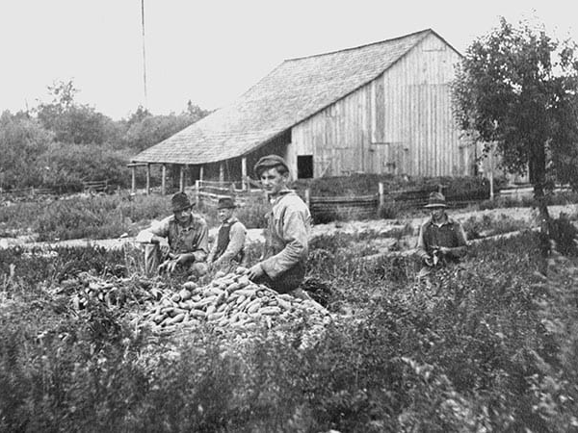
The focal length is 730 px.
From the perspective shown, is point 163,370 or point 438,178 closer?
point 163,370

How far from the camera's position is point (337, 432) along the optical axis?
406 cm

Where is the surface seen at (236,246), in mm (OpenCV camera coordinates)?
(-608, 351, 8443)

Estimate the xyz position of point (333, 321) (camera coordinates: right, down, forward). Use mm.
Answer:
(348, 822, 5721)

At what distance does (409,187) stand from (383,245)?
946cm

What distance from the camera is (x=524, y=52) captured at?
15.4m

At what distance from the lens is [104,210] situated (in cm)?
2508

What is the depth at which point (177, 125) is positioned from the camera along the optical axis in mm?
60867

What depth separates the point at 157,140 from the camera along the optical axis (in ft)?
195

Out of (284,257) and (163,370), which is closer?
(163,370)

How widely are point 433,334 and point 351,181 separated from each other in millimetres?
20520

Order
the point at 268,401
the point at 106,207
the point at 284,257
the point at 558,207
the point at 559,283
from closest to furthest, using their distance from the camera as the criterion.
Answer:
the point at 268,401, the point at 559,283, the point at 284,257, the point at 558,207, the point at 106,207

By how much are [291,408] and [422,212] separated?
19373 millimetres

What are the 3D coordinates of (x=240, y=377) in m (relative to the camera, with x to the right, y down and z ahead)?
(-0.30, 0.98, 4.44)

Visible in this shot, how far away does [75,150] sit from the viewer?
4622 cm

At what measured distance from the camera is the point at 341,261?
1135 cm

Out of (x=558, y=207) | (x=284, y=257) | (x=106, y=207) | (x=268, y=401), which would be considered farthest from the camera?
(x=106, y=207)

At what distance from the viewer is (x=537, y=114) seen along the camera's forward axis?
15.5m

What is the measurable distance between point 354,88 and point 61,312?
21.6 meters

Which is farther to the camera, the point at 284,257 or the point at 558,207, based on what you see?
the point at 558,207

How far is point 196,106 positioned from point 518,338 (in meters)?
74.3

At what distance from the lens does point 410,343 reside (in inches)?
198

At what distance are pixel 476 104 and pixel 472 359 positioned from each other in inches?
486
